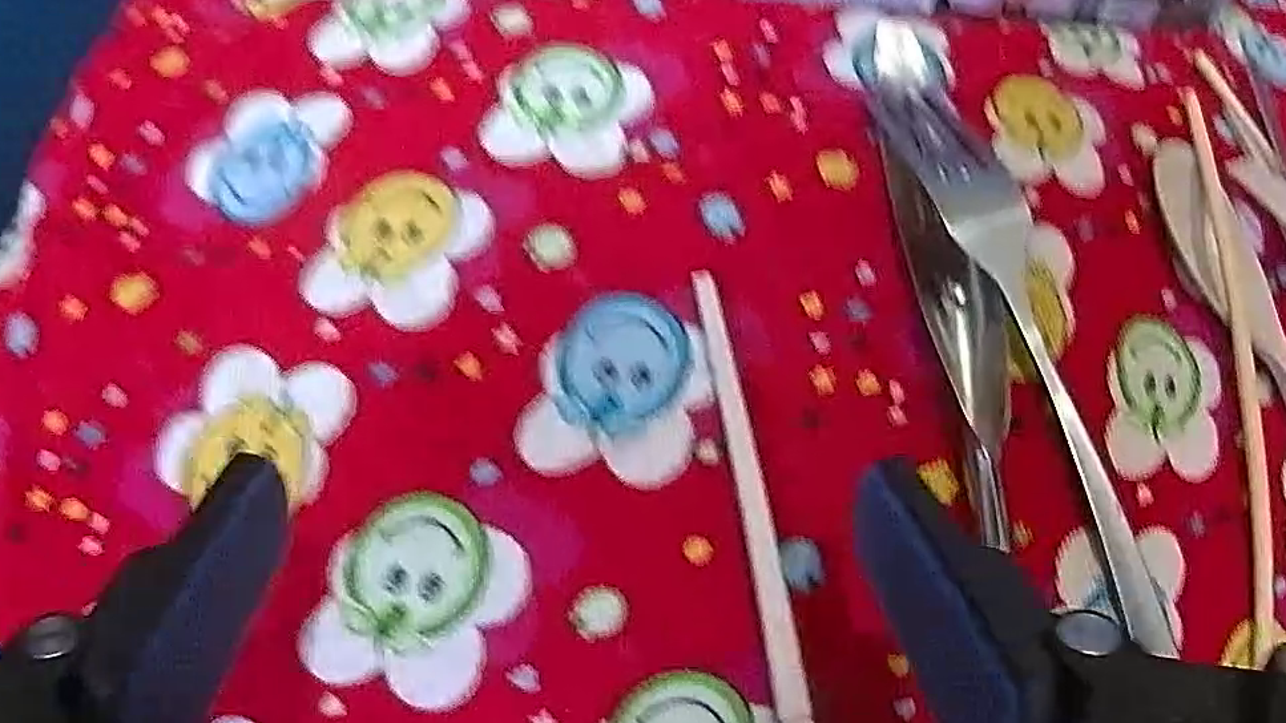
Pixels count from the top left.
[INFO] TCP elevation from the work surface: 0.016 m
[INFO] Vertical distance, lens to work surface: 0.144 m
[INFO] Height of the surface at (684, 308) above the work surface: 0.000 m
